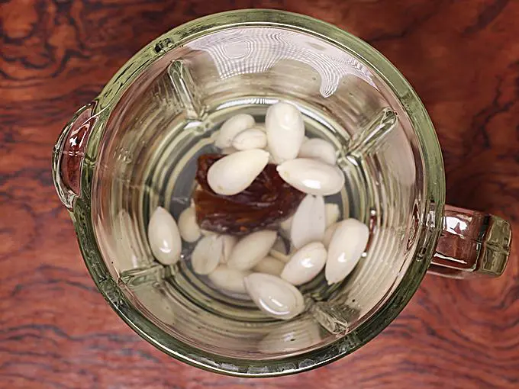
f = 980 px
Lengthwise, the blanched almond near (312, 176) comes in at around 0.9 inches.
The real-world width of the brown date near (244, 203) is close to 1.1 inches.
Along the camera's viewing axis, the glass rim is 11.9 inches out.
Measured in 3D, the distance from the blanched almond near (312, 176) to the glass rim near (423, 235) is 1.7 inches.
Measured across, the glass rim comes to 4.5 inches.
